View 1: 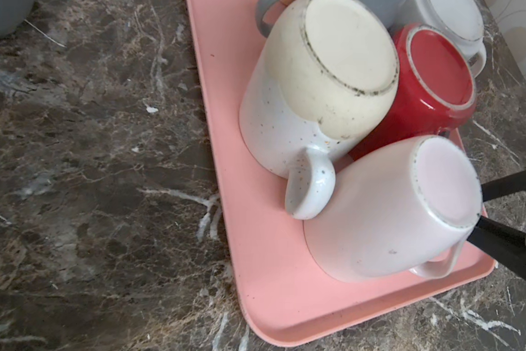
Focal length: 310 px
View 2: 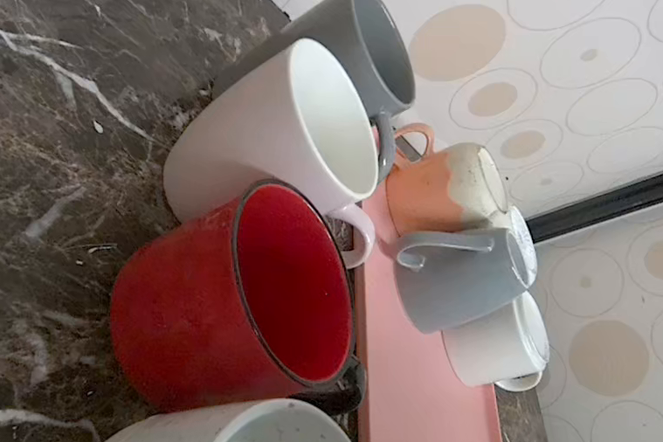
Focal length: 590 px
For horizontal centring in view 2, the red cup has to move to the right.
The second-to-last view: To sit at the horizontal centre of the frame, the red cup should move left.
